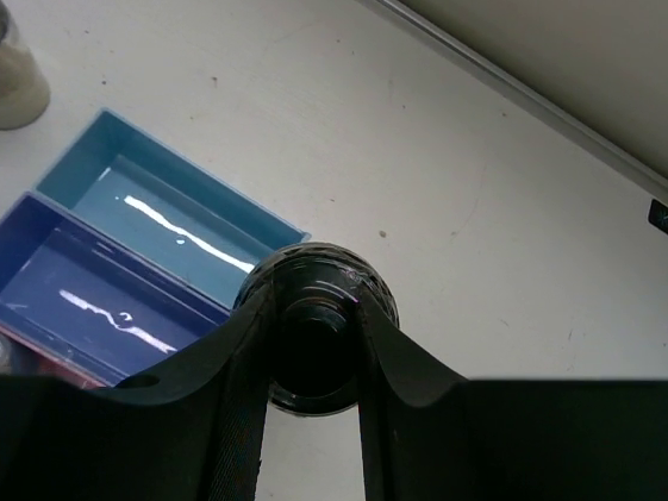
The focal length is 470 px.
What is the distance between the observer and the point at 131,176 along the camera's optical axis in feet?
1.231

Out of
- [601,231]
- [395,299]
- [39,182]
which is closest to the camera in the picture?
[39,182]

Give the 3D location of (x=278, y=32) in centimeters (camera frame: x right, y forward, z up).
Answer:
(-5.4, 44.8, 21.2)

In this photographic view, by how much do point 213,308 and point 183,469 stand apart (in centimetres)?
25.9

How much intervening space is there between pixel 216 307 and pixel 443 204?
0.822 ft

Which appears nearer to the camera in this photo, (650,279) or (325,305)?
(325,305)

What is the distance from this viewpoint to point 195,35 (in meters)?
0.424

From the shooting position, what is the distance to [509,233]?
468 millimetres

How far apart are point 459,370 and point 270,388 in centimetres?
32.8

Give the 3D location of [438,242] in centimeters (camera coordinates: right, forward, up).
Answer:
(10.0, 44.4, 0.8)

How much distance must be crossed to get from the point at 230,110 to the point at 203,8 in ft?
0.348

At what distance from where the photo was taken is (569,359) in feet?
1.490

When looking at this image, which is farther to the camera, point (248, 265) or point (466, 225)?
point (466, 225)

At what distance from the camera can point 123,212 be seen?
368mm

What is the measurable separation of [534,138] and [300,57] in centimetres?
26.5

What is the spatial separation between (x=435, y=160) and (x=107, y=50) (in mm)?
315

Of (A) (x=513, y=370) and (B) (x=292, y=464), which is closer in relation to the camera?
(B) (x=292, y=464)

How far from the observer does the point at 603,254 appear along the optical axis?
0.496m

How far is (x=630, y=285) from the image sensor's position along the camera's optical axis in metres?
0.496

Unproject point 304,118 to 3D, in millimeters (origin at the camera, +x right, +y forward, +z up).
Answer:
(-28, 435, 124)

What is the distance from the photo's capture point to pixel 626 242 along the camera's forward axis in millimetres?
509

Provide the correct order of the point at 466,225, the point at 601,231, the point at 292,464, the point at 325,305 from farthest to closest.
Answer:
the point at 601,231, the point at 466,225, the point at 292,464, the point at 325,305

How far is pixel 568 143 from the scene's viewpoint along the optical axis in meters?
0.518
